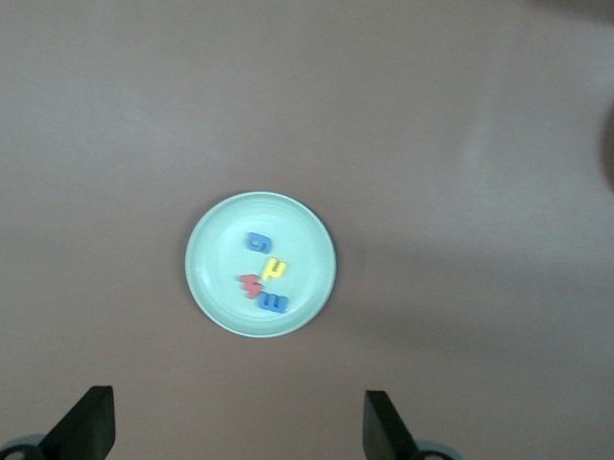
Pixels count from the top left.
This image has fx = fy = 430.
1. Verify: TCP axis passes within 34 millimetres of the green plate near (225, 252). (Y/N)
N
2. How far is the green plate from where the picture was taken?
About 590 millimetres from the camera.
